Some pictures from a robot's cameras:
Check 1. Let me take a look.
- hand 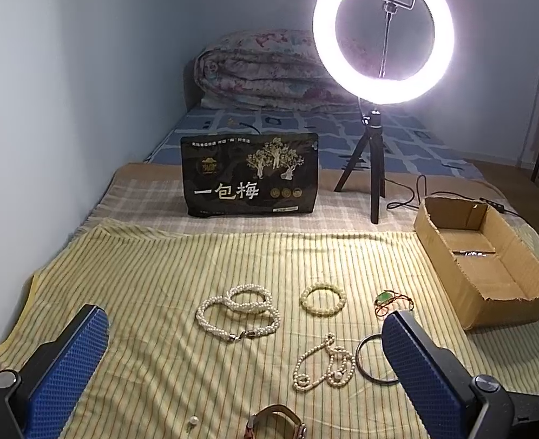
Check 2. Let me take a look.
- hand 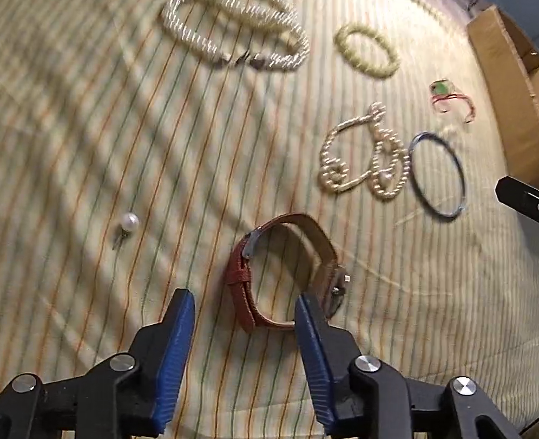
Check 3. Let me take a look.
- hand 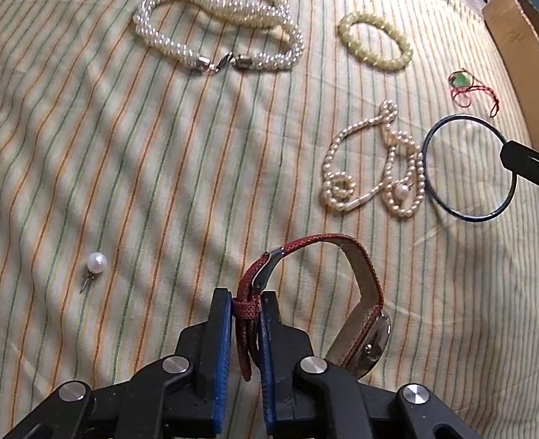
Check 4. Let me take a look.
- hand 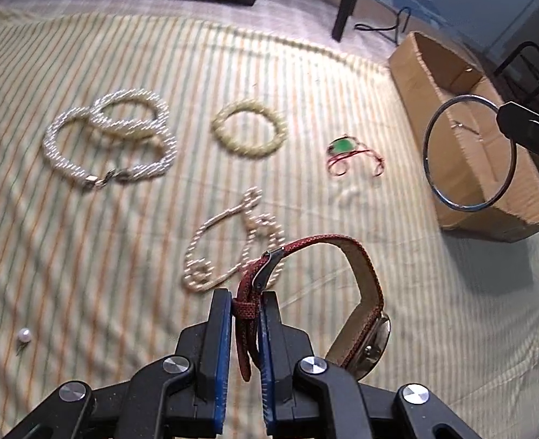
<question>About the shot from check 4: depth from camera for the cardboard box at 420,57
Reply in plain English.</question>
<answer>The cardboard box at 420,57 sits about 12.8 inches away.</answer>
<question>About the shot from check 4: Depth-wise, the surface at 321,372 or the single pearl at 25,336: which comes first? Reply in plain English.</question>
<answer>The surface at 321,372 is closer to the camera.</answer>
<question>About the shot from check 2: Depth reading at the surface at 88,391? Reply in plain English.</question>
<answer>Depth: 2.3 inches.</answer>
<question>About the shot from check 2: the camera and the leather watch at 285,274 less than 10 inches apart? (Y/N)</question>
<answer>Y</answer>
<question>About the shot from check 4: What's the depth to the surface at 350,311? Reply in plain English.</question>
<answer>Estimated at 9.4 inches.</answer>
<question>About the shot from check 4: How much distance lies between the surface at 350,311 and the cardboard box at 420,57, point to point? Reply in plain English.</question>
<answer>Around 11.4 inches.</answer>
